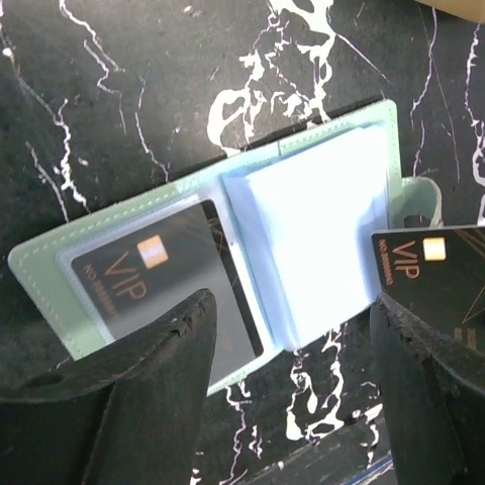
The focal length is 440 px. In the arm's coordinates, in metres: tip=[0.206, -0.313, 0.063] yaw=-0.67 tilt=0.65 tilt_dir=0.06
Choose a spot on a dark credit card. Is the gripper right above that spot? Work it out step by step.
Dark credit card: at (441, 268)
Going straight down, the gripper lands at: (245, 252)
Offset right in the image ≈ 0.076 m
Offset up in the image ≈ -0.010 m
Image right, in the arm's axes = (cos(yaw), sin(yaw)) = (cos(-0.67), sin(-0.67)) = (0.784, -0.621)
Image up, in the arm's axes = (-sin(yaw), cos(yaw)) = (0.621, 0.784)
Move = offset right × image right + offset up × image up = 0.076 × (0.784, -0.621) + (-0.010) × (0.621, 0.784) = (0.053, -0.055) m
Target = tip + move = (0.206, -0.313) + (0.053, -0.055) = (0.259, -0.368) m
Distance to move = √(0.053² + (-0.055)²) = 0.076 m
Lined up (within 0.02 m)? 0.076 ≥ 0.02, so no
